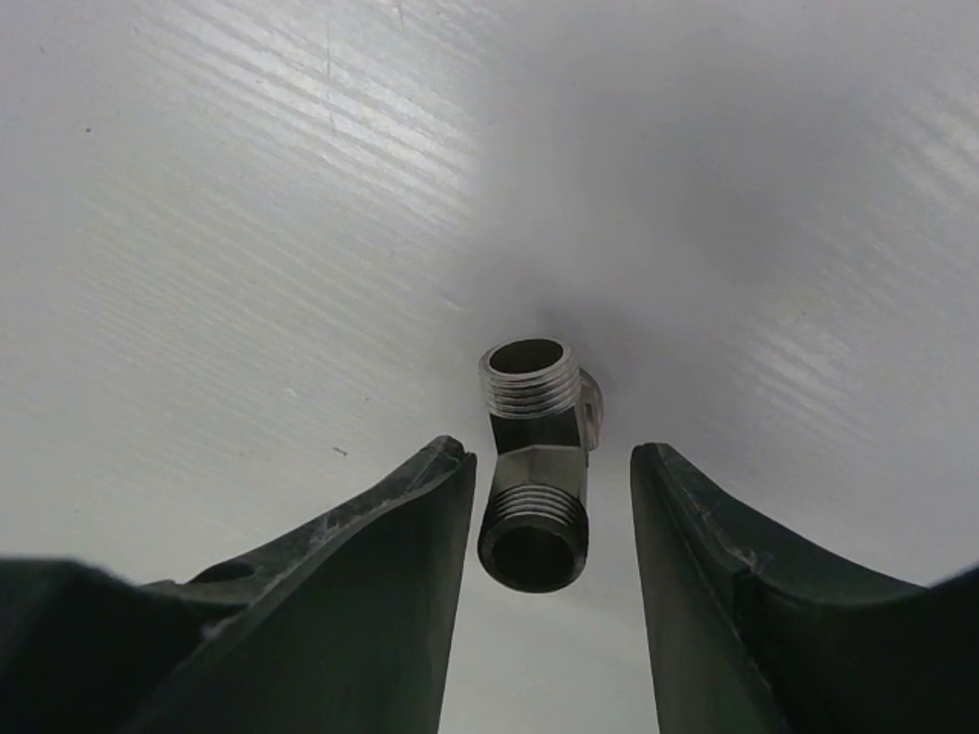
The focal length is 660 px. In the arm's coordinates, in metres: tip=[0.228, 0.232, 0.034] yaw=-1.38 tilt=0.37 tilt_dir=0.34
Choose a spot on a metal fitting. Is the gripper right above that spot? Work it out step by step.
Metal fitting: at (540, 393)
Going straight down, the gripper lands at: (549, 445)
Offset right in the picture: about -0.001 m
Offset up in the picture: about 0.021 m
Picture right, in the arm's axes = (cos(yaw), sin(yaw)) = (cos(-1.38), sin(-1.38)) = (0.190, -0.982)
Picture up, in the arm's axes = (-sin(yaw), cos(yaw)) = (0.982, 0.190)
Move = offset right * picture right + offset up * picture up = -0.001 * (0.190, -0.982) + 0.021 * (0.982, 0.190) = (0.020, 0.005) m
Goal = tip + move = (0.228, 0.232) + (0.020, 0.005) = (0.248, 0.237) m
Length of the move = sqrt(0.020^2 + 0.005^2) = 0.021 m
Lined up (within 0.02 m)? 0.021 >= 0.02, so no
